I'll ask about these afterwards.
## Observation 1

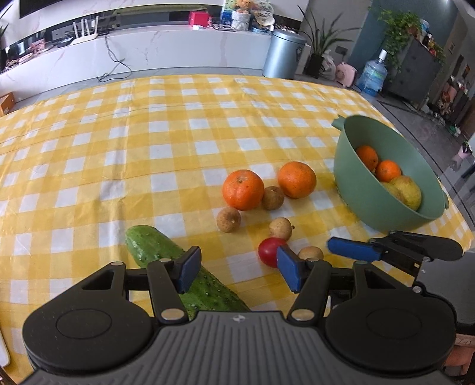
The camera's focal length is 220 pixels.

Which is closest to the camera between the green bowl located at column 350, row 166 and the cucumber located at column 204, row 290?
cucumber

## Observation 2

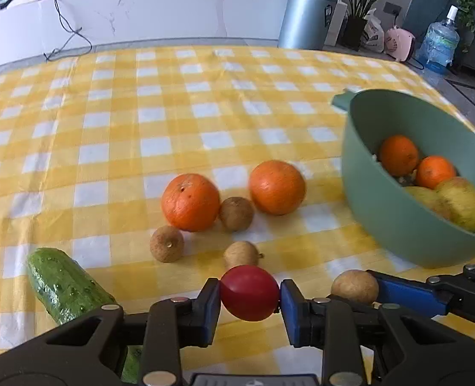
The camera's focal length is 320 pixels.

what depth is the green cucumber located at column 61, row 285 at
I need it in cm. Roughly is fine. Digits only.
16

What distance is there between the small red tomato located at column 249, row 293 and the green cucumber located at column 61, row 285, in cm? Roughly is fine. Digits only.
11

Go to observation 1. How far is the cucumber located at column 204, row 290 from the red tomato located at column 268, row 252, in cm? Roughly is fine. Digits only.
7

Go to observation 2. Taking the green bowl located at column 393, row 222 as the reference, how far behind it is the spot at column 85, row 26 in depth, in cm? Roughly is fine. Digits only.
111

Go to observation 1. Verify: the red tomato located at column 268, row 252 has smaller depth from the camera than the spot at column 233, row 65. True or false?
True.

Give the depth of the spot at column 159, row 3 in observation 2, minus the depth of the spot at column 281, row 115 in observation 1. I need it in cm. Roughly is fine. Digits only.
99

